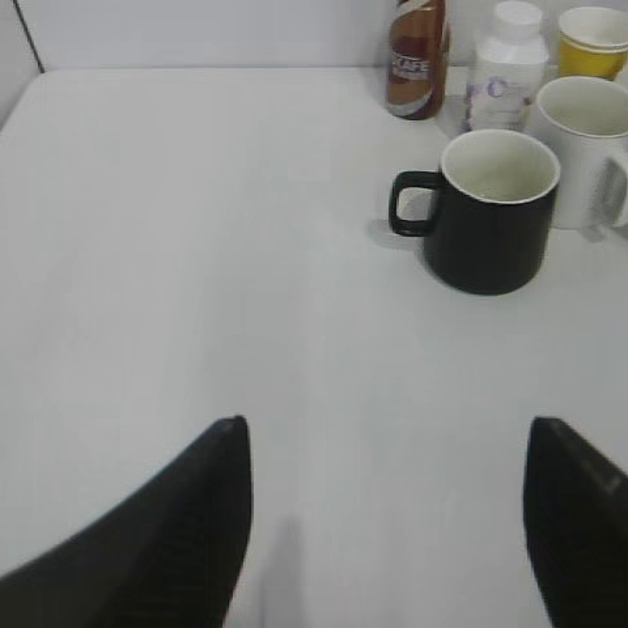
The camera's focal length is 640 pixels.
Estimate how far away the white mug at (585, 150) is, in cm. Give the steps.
Actual size ≈ 11.5 cm
Opposite edges: (585, 77), (585, 226)
Size in pixels = 226 − 77 = 149 px
Distance = focal length × actual size ÷ size in pixels = 640 × 11.5 ÷ 149 = 49.4 cm
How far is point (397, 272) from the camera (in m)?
0.474
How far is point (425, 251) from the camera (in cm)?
47.9
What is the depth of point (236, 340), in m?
0.428
